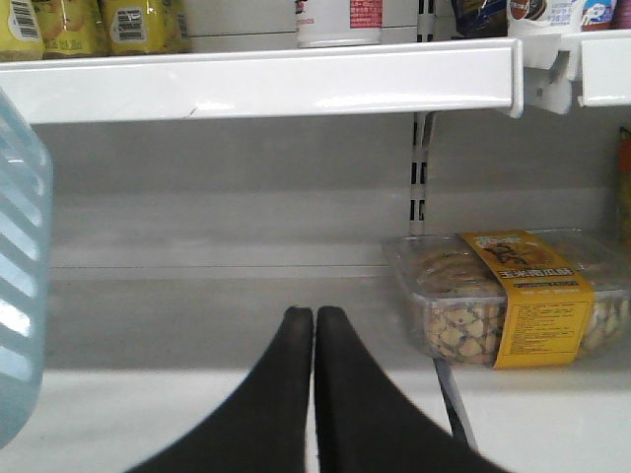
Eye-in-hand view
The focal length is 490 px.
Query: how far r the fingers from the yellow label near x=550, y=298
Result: The straight-line distance between the gripper tips and the yellow label near x=550, y=298 is 14.1 in.
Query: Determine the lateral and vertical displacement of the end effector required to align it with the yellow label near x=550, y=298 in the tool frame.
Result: The sideways and vertical offset from the gripper's axis to the yellow label near x=550, y=298 is 7.9 in right and 5.5 in down.
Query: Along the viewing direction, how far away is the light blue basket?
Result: From the viewpoint of this photo, the light blue basket is 9.4 in away.
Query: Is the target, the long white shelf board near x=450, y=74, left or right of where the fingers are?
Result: Horizontally, the long white shelf board near x=450, y=74 is offset from the gripper to the right.
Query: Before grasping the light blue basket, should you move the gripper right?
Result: No.
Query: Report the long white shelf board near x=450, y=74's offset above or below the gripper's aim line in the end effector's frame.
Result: The gripper's vertical error to the long white shelf board near x=450, y=74, expressed in its own frame, is 2.1 in up.
